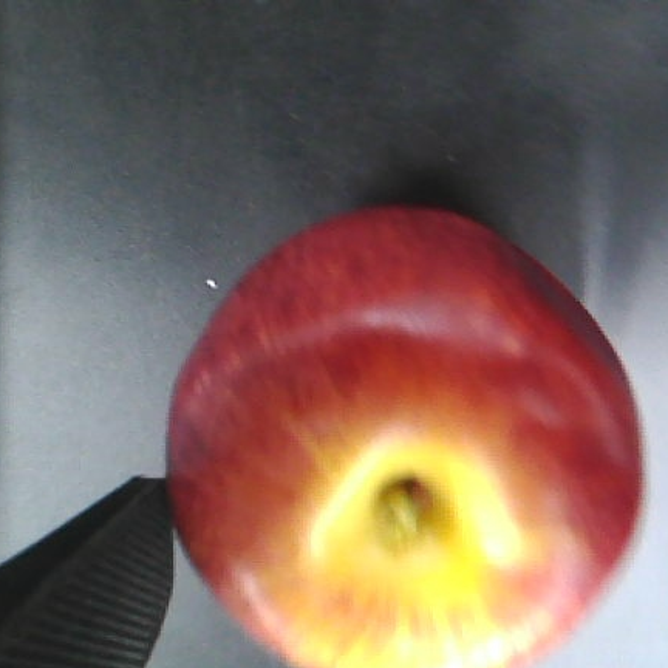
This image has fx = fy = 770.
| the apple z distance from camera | 11 cm. |
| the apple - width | 7 cm. |
